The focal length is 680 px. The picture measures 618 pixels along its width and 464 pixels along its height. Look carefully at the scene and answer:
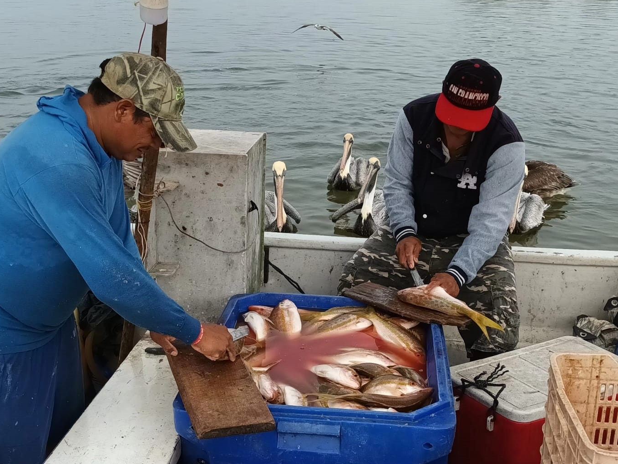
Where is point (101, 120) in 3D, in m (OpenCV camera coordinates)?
(-0.77, -0.41, 2.51)

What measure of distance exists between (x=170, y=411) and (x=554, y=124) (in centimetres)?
1592

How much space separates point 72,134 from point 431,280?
2.31m

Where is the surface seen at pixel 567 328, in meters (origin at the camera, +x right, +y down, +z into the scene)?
(1.83, 0.69, 4.87)

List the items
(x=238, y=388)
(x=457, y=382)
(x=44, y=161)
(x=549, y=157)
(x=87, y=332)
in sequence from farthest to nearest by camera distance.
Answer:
(x=549, y=157)
(x=87, y=332)
(x=457, y=382)
(x=238, y=388)
(x=44, y=161)

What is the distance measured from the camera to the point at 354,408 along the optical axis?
9.38 ft

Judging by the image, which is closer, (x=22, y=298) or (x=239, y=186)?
(x=22, y=298)

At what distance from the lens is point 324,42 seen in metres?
25.5

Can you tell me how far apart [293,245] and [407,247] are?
0.85 meters

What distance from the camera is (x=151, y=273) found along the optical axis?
3716mm

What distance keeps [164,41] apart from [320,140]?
41.6 feet

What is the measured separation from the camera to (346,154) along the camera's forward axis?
1253 centimetres

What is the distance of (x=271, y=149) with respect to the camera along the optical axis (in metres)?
15.4

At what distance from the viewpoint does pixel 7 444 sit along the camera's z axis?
293 centimetres

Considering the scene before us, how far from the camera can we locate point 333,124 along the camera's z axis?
1703 centimetres

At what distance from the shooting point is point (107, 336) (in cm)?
403

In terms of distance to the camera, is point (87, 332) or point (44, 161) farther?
point (87, 332)

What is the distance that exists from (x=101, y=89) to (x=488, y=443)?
2.32 meters

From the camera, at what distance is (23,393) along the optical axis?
2898 mm

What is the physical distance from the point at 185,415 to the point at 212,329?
0.37m

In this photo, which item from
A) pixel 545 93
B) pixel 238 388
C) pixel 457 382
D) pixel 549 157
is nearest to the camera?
pixel 238 388

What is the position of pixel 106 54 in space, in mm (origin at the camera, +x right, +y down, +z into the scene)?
(-6616, -5792, 22076)

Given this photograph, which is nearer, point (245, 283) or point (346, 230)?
point (245, 283)
